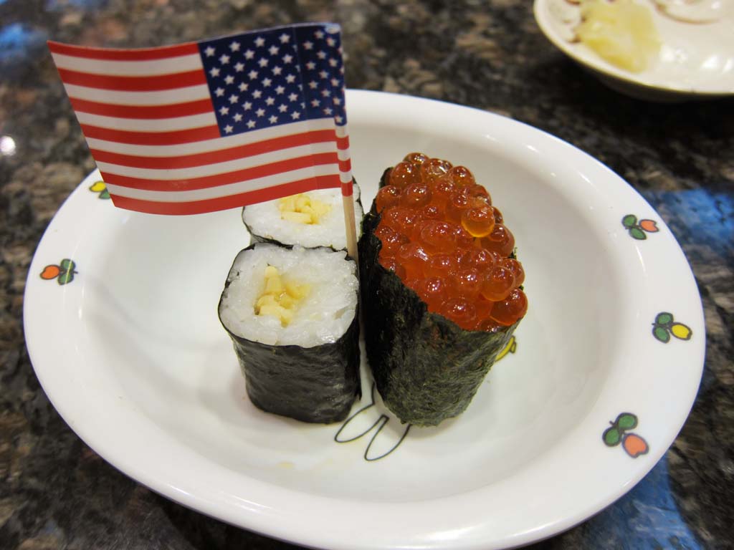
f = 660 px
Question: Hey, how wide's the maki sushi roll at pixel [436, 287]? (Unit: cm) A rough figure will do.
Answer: 3 centimeters

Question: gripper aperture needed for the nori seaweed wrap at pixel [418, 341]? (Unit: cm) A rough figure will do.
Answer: 3 centimeters

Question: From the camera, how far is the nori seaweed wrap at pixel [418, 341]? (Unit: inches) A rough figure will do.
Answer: 4 inches

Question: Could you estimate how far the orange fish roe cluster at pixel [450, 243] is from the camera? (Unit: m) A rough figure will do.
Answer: 0.10 meters

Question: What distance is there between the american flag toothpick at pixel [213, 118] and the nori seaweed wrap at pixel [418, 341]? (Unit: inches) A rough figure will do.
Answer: 2 inches

